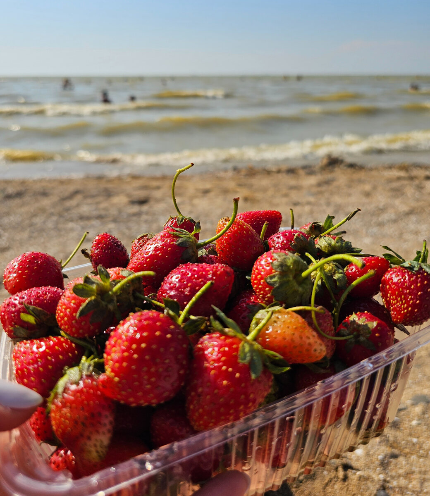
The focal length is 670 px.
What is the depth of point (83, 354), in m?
0.282
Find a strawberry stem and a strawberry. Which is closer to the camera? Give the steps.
Strawberry stem: at (330, 259), depth ≈ 28.7 cm
Strawberry: at (82, 416), depth ≈ 25.5 cm
Comparison: 25.5 < 28.7
Closer to the camera: strawberry
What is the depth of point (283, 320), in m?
0.268
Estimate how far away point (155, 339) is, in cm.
25.5
